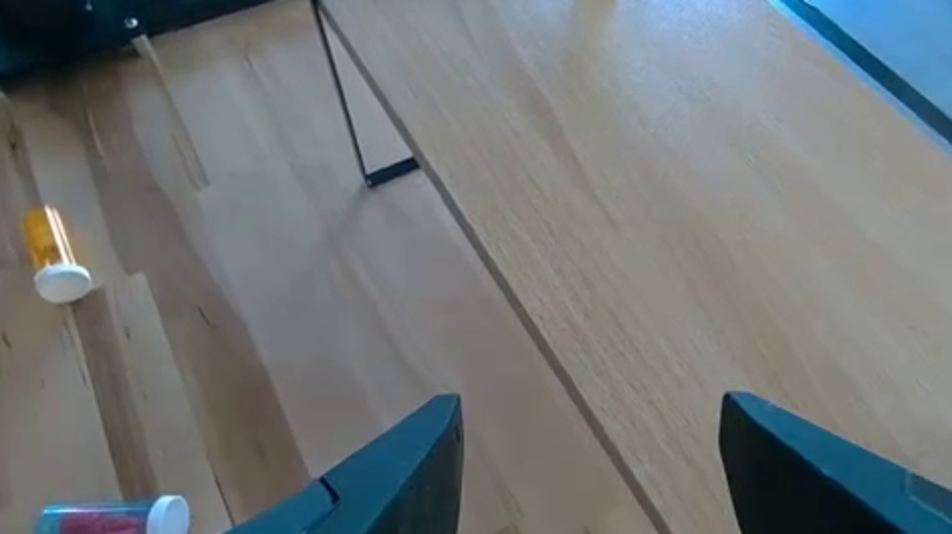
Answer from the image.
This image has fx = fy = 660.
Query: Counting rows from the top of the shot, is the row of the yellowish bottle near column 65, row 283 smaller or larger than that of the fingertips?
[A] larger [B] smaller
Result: B
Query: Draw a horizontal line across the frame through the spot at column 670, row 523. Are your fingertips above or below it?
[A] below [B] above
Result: B
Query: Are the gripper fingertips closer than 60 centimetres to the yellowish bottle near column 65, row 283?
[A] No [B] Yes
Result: B
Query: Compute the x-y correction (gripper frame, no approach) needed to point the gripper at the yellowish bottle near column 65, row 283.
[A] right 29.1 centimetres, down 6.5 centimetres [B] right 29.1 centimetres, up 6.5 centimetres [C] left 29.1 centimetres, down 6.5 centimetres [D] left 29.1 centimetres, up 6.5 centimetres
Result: C
